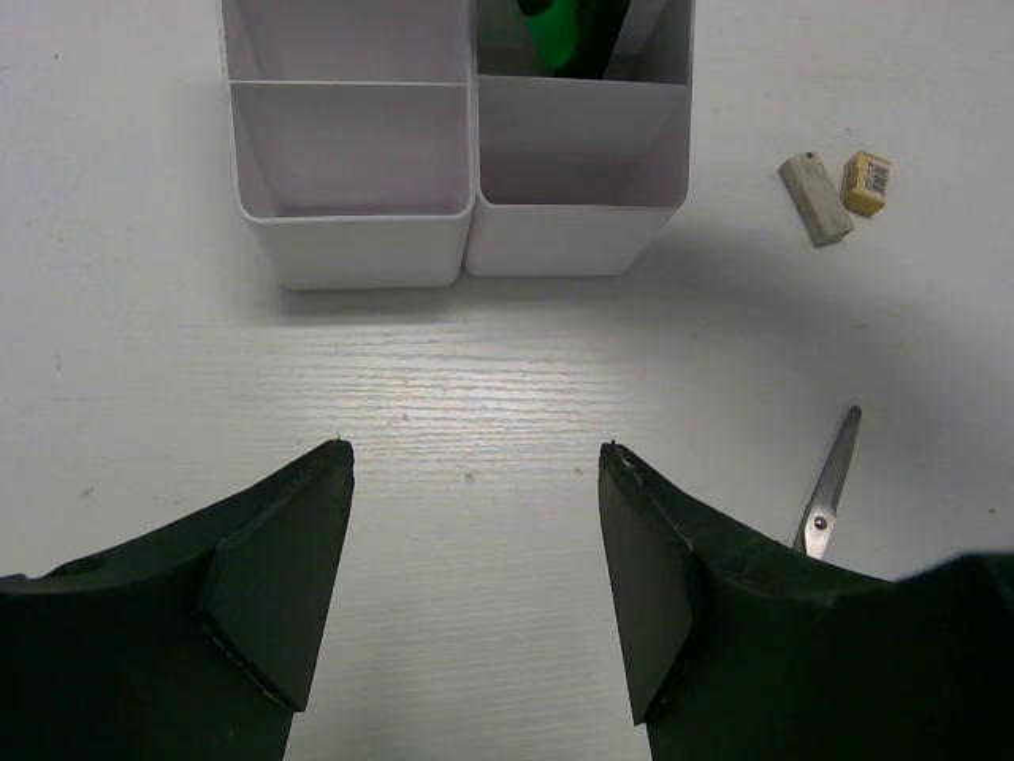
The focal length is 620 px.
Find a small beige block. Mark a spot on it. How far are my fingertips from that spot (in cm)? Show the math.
Where the fingertips would meet: at (472, 456), depth: about 14.9 cm
Small beige block: at (804, 175), depth: about 36.2 cm
Ahead = object depth - fingertip depth = 36.2 - 14.9 = 21.3 cm
Right of the fingertips: about 18.7 cm
Down from the fingertips: about -14.1 cm
Straight-line distance = sqrt(ahead^2 + right^2 + down^2) = sqrt(21.3^2 + 18.7^2 + (-14.1)^2) = 31.7 cm
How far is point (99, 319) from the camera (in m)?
0.295
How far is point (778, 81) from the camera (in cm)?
39.3
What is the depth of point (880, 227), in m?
0.373
